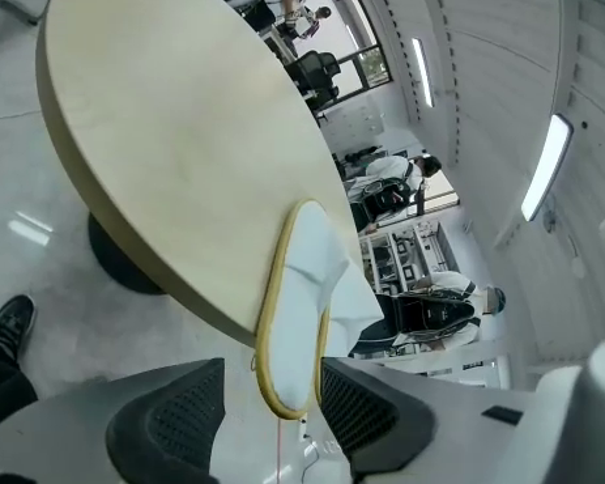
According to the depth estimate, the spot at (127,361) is 19.2 in from the camera.
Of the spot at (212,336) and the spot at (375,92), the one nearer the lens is the spot at (212,336).
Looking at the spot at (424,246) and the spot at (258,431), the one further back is the spot at (424,246).
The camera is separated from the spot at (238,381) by 36.5 in.
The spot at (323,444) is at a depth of 55.1 in.
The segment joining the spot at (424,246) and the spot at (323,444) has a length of 121.2 in.
